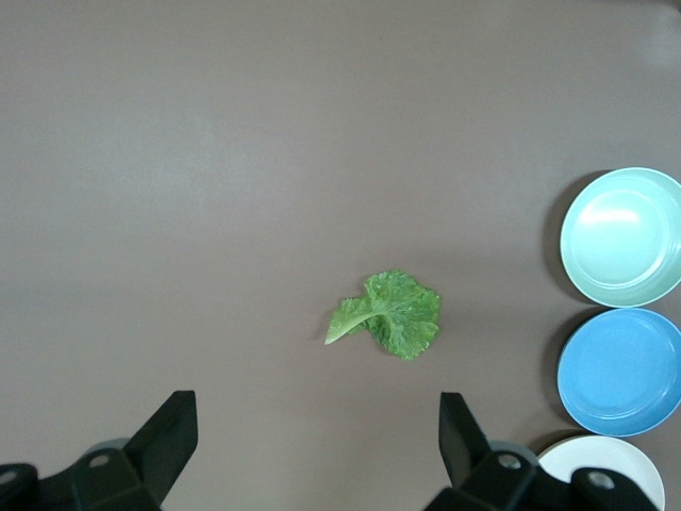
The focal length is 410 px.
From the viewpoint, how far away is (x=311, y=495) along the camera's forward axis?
641 mm

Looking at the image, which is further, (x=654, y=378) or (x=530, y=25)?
(x=654, y=378)

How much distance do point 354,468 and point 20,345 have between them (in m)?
0.533

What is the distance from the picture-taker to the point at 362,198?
587 millimetres

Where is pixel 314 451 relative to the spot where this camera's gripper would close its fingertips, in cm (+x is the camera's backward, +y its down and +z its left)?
(-46.8, 23.3, 3.5)

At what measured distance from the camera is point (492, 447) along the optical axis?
0.391 feet

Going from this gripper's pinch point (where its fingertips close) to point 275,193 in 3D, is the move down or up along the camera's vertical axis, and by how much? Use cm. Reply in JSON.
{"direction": "up", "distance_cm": 15.7}

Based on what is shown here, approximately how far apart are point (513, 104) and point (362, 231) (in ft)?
0.908

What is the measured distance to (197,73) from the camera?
56.2 centimetres

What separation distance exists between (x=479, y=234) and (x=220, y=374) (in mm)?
433

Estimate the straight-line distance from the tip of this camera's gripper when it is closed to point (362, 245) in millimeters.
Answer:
441

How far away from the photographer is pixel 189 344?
1.993ft

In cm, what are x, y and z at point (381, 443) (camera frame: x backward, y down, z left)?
(-63.2, 28.2, -5.8)

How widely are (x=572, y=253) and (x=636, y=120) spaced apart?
0.208 meters

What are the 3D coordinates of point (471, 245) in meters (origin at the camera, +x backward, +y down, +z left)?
(-0.599, -0.021, -0.186)

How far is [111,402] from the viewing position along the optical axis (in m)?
0.616

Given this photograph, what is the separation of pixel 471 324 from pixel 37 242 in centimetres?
64.1

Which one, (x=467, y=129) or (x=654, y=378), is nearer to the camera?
(x=467, y=129)

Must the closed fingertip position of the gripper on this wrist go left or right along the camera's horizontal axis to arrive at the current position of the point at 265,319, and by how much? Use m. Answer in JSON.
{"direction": "left", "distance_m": 0.105}

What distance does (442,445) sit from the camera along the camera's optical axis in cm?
14.9

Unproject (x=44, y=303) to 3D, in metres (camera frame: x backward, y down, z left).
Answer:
(-0.596, 0.064, 0.437)

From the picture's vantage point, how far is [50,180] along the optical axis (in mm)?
575

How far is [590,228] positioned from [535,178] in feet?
0.351

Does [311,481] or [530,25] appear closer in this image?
[530,25]

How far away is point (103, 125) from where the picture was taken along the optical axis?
22.32 inches
